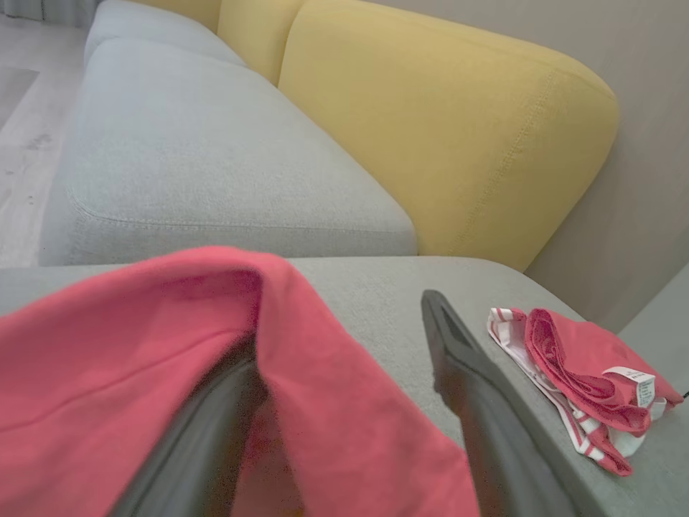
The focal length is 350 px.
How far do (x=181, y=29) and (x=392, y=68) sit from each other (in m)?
1.31

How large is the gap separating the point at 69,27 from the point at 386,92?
2957mm

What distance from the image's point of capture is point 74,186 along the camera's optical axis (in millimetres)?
422

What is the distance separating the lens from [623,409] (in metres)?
0.26

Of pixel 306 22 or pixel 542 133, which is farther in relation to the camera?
pixel 306 22

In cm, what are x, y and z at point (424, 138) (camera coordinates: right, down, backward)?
(16.1, -24.0, -70.9)

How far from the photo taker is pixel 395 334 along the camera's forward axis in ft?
1.00

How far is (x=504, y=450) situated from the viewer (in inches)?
2.30

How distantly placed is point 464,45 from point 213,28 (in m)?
2.12

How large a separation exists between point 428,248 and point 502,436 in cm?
65.7

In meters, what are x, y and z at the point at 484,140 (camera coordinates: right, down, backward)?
(0.239, -0.201, -0.597)

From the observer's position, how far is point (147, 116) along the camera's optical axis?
0.59 metres

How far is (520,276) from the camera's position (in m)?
0.56

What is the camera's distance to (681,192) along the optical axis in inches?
23.86

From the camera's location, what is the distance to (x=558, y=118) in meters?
0.56

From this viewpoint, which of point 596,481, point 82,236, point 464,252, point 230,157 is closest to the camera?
point 596,481

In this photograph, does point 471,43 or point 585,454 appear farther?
point 471,43

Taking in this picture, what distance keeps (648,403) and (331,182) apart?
19.92 inches

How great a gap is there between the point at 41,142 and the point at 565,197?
149.4 centimetres

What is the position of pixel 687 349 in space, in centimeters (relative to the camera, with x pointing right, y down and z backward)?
(83.3, 21.9, -79.2)

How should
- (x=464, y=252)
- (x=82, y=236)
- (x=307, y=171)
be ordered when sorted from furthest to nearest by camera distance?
(x=464, y=252)
(x=307, y=171)
(x=82, y=236)

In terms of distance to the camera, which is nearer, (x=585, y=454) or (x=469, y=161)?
(x=585, y=454)

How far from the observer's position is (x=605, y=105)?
1.975ft
